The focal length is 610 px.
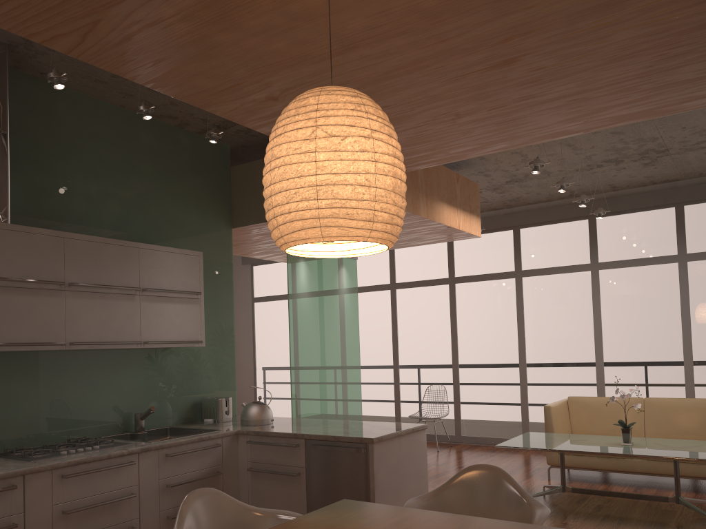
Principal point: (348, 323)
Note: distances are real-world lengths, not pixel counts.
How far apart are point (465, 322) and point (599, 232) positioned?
7.27ft

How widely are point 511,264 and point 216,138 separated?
5.49 meters

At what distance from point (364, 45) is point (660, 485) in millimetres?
5410

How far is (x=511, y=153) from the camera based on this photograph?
6165mm

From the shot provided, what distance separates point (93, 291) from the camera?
13.1 ft

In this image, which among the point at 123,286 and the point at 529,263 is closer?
the point at 123,286

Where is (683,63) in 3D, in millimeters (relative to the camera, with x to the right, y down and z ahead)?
(1610, -1252, 2923)

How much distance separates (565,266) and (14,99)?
21.9 ft

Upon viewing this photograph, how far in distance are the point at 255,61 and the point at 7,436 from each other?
9.21ft

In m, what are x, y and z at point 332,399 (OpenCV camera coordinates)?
(-0.18, 0.86, 6.84)

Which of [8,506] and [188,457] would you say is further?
[188,457]

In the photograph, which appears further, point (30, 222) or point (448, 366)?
point (448, 366)

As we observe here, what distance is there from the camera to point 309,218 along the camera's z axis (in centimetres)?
157

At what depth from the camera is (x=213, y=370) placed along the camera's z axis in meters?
5.33

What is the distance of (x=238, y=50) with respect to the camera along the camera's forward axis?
8.71ft

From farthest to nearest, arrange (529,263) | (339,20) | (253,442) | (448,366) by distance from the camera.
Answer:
(448,366) > (529,263) > (253,442) > (339,20)

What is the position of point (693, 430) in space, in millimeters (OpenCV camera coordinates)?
(3532, 1094, 6237)

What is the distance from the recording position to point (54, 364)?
4.14 m

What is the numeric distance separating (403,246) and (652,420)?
327 cm

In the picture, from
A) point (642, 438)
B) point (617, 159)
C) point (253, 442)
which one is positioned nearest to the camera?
point (253, 442)

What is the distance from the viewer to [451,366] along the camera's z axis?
30.0 ft

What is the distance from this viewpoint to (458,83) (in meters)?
3.06

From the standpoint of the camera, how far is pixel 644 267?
768 centimetres
